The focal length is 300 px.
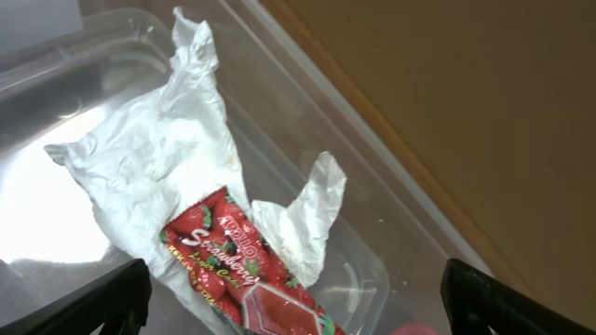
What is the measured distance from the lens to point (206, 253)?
18.8 cm

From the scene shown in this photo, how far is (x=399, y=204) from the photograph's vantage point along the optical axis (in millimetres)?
194

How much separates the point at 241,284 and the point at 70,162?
12.8cm

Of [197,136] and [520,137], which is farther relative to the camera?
[520,137]

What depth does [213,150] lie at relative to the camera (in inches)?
8.25

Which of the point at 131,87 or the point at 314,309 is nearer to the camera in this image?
the point at 314,309

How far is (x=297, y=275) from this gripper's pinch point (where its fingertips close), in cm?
12.1

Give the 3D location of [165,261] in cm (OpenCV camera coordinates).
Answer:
(-7.7, 5.4, 17.3)

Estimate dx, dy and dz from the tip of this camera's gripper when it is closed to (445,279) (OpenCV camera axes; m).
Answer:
(0.047, 0.001, -0.001)

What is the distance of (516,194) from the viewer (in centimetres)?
31.4

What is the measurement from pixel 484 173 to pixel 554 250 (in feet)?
0.388

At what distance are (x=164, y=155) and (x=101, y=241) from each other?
0.065m

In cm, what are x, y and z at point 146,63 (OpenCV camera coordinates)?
(-11.9, -8.2, 23.5)

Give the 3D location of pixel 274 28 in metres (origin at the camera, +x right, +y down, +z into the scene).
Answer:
(-0.014, -0.081, 0.174)

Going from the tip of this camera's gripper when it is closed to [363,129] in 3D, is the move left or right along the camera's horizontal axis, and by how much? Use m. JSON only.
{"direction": "right", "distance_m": 0.040}

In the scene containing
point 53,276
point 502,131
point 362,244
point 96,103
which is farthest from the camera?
point 502,131

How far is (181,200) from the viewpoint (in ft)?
0.624

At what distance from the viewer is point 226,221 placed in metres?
0.204

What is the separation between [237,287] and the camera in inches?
7.36

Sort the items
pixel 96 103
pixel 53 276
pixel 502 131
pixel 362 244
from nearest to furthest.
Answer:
pixel 53 276
pixel 96 103
pixel 362 244
pixel 502 131

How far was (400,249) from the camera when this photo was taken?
22.4 cm

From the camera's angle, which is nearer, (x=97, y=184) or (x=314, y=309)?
(x=97, y=184)

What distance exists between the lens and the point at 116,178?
180 millimetres

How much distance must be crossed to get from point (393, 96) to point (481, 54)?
0.304 ft

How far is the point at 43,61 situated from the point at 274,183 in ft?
0.589

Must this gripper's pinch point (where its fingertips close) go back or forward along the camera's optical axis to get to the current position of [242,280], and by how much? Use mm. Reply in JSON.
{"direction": "forward", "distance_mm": 95}

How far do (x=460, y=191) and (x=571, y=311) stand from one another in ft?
0.669
